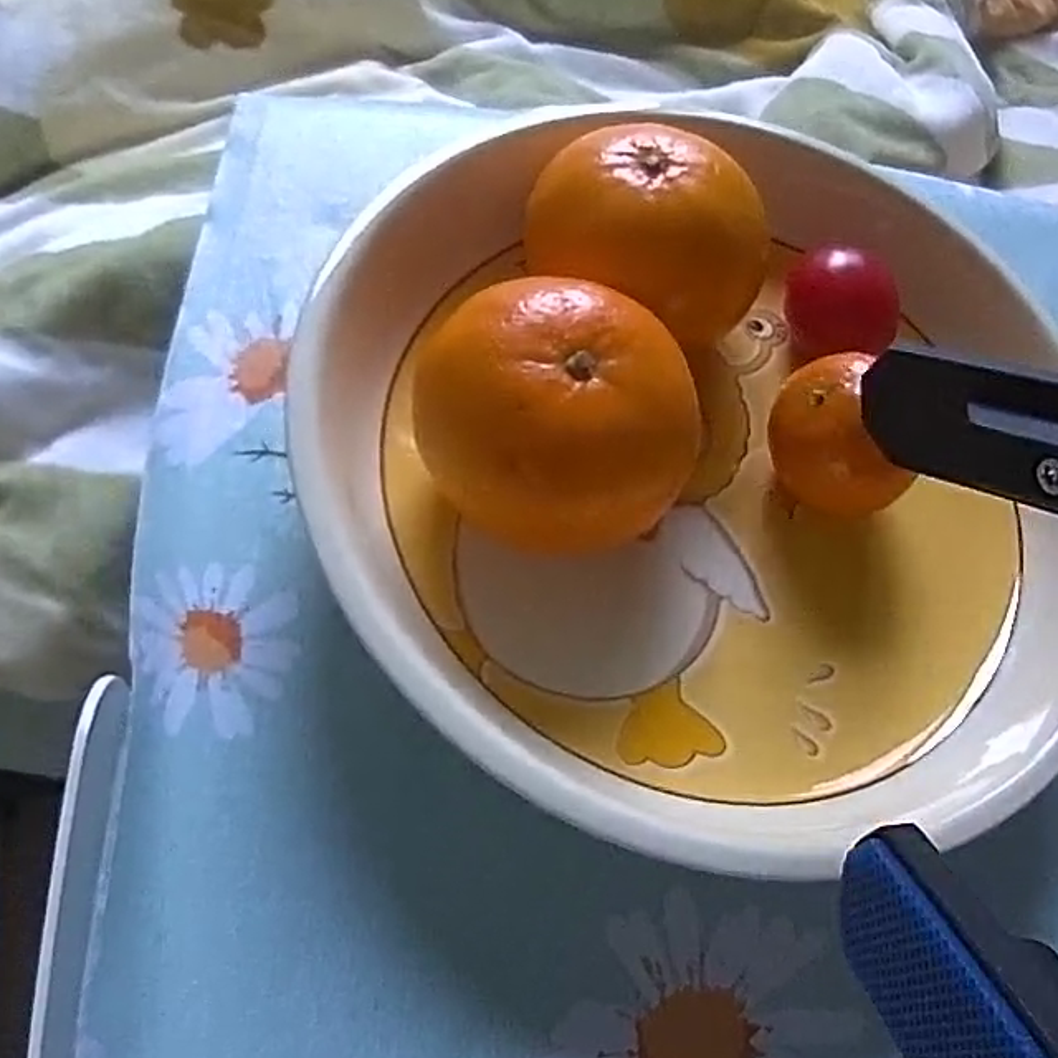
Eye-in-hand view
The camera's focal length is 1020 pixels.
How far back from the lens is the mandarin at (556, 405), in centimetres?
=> 18.6 centimetres
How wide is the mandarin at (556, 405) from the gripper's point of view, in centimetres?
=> 5.6 centimetres
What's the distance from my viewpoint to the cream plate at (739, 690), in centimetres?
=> 20.7 centimetres
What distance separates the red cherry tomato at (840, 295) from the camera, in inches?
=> 9.2 inches
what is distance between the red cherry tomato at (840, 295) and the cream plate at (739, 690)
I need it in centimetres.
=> 10.2 centimetres
